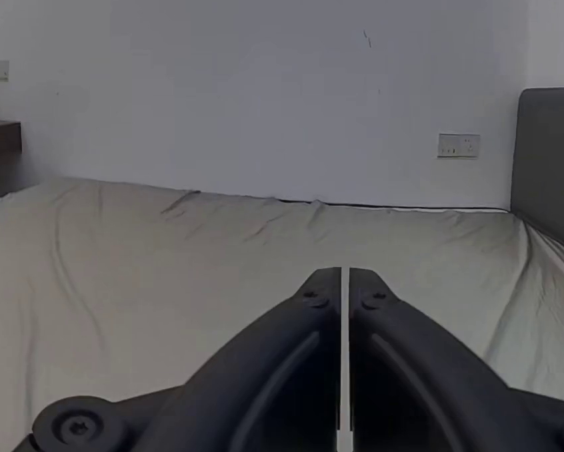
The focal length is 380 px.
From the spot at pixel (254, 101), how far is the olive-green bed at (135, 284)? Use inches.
Close to 33.8 in.
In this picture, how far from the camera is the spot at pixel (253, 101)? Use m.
The camera is 1.405 m from the spot at pixel (253, 101).
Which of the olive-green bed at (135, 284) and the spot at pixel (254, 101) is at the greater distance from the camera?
the spot at pixel (254, 101)
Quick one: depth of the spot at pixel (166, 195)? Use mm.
The camera is 1476 mm from the spot at pixel (166, 195).
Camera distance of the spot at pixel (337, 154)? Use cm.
It's 144.0 cm away.
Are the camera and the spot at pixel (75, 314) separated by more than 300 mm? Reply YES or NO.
YES
